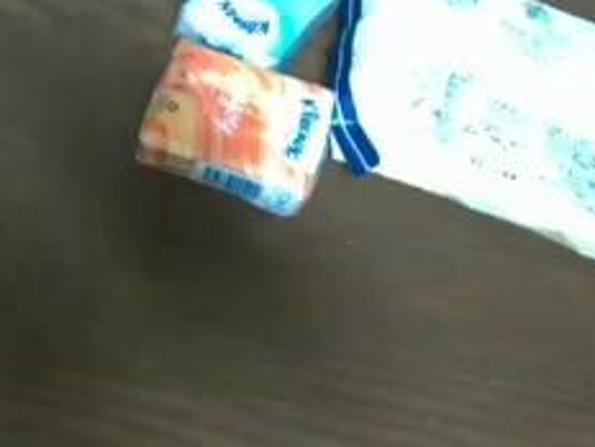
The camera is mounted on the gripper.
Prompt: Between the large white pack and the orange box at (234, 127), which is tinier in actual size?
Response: The orange box

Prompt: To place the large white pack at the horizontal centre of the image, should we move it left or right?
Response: Left

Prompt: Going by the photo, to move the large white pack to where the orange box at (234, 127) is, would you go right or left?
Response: Left

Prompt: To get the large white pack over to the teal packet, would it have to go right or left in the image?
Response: Left

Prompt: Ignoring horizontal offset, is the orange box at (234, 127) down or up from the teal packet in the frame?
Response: Down

